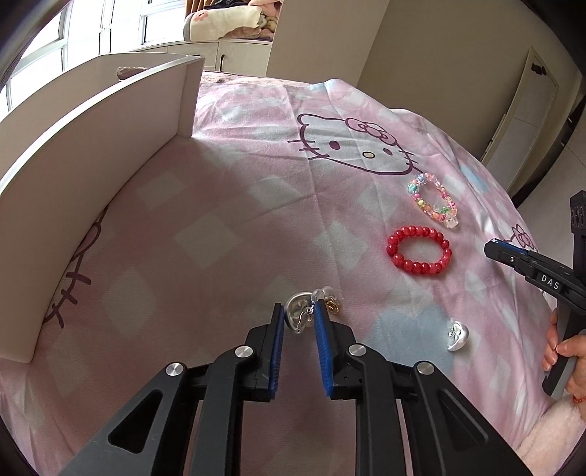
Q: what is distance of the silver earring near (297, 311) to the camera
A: 12.7 centimetres
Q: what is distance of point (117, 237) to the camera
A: 12.8 centimetres
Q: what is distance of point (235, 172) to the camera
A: 18.6 centimetres
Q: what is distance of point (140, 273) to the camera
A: 12.0 centimetres
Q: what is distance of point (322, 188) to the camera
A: 19.6 centimetres
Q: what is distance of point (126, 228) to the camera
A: 13.4 centimetres
